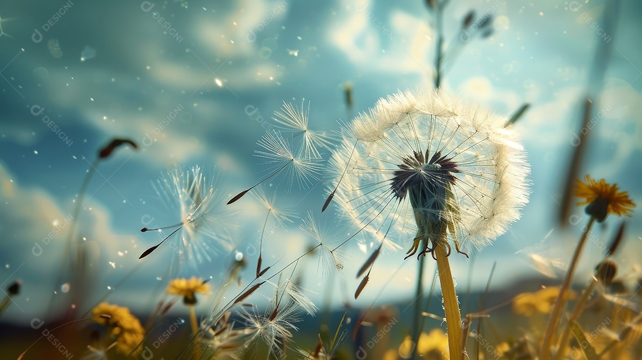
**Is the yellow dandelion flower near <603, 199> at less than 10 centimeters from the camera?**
no

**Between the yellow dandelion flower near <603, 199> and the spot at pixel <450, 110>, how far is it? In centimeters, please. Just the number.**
10

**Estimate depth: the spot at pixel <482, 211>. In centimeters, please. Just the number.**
25

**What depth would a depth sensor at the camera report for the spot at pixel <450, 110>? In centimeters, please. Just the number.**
25

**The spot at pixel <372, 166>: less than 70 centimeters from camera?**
yes

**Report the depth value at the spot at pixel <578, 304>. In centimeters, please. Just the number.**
24

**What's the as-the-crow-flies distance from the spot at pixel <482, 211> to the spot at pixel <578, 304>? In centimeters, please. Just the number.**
7

